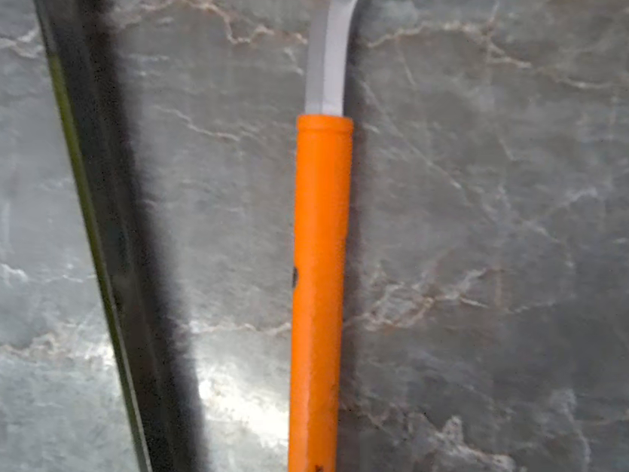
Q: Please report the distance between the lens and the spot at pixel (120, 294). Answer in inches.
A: 4.6in.
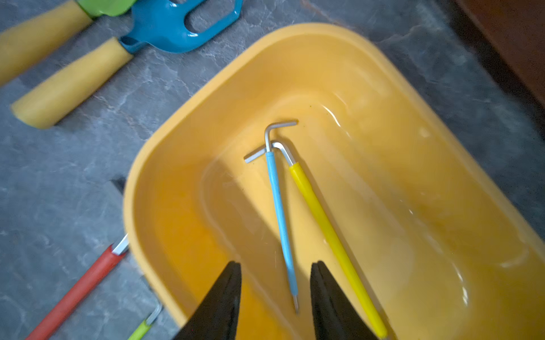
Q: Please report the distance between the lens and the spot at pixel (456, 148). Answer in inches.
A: 3.7in.
